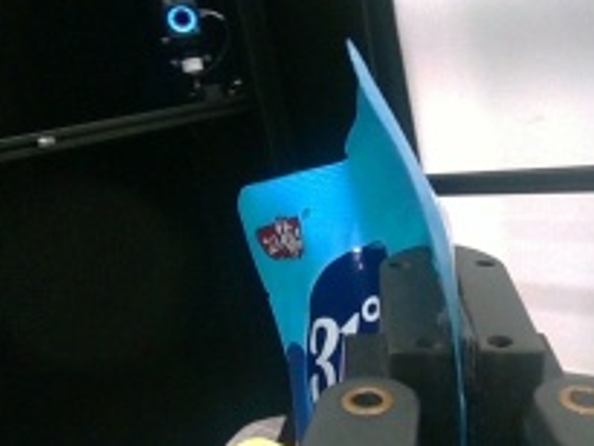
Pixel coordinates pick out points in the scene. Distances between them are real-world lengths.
- Tell me the distance between pixel (82, 369) and pixel (256, 97). Answer in a sentence.
- distance from pixel (82, 369) to pixel (256, 97) is roughly 0.72 m
- Give me the depth of pixel (256, 97). Answer in a sentence.
- The range from the camera to pixel (256, 97) is 1.53 m.
- Pixel (76, 215) — depth? Answer in a sentence.
- Seen from the camera, pixel (76, 215) lies at a depth of 1.35 m.
